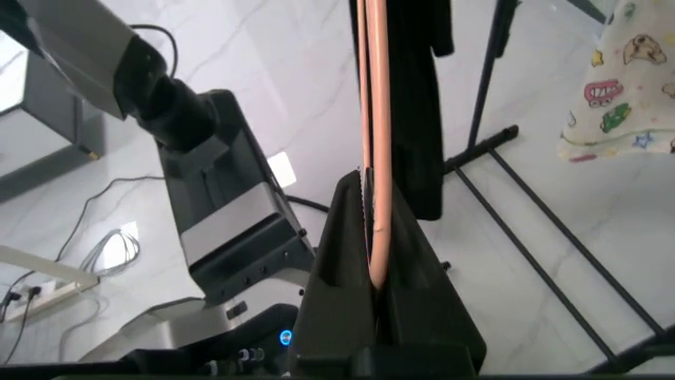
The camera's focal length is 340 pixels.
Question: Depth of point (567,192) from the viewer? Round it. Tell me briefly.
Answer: Relative to the camera, point (567,192) sits at a depth of 110 cm.

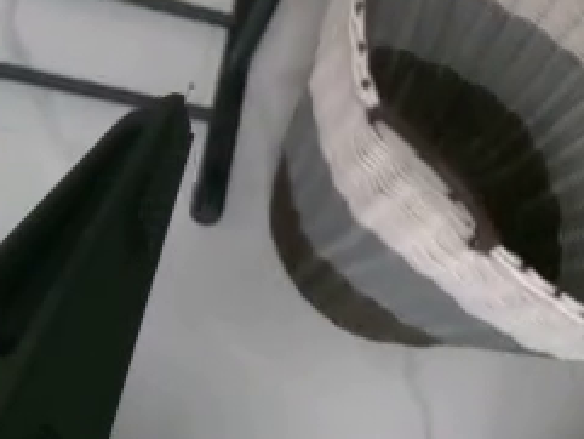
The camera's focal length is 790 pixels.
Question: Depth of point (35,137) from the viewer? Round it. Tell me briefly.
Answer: Relative to the camera, point (35,137) sits at a depth of 99 cm.

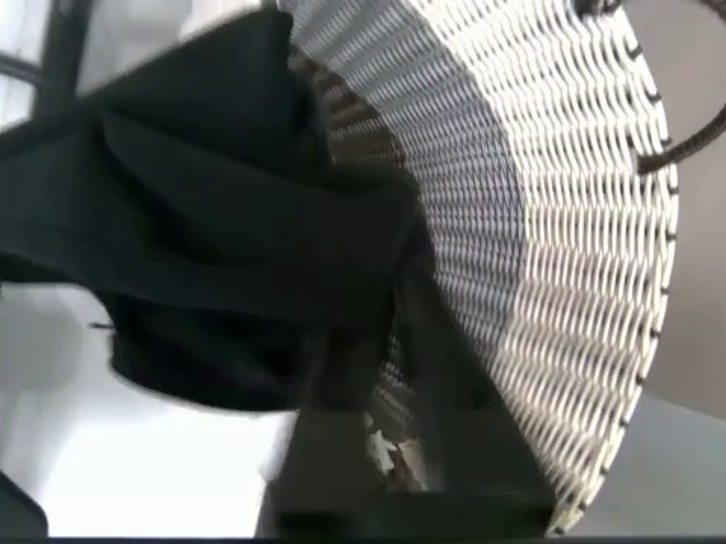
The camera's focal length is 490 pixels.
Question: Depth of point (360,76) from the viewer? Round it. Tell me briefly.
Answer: Relative to the camera, point (360,76) sits at a depth of 51 cm.

